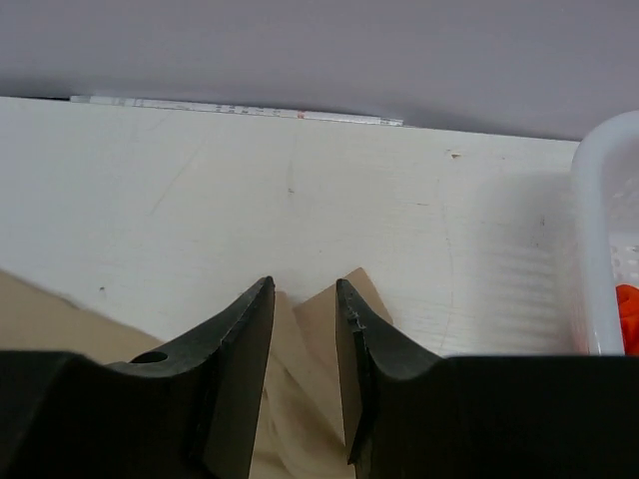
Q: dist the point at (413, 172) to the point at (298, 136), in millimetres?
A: 101 mm.
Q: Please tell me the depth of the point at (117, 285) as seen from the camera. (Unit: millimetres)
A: 319 mm.
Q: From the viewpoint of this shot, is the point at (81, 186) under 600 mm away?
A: Yes.
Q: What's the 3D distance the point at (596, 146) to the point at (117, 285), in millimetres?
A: 339 mm.
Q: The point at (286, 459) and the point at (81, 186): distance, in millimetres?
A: 288 mm.
